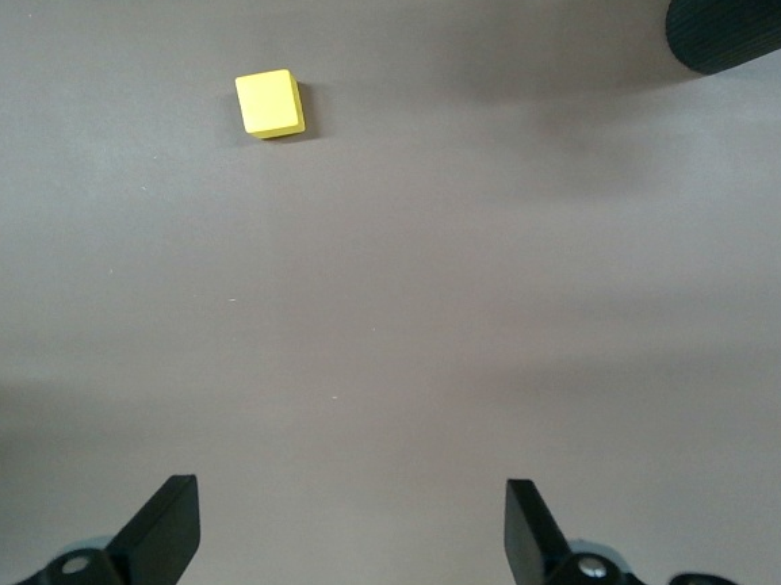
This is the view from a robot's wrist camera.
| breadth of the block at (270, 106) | 5.5 centimeters. |
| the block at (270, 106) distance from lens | 47.1 centimeters. |
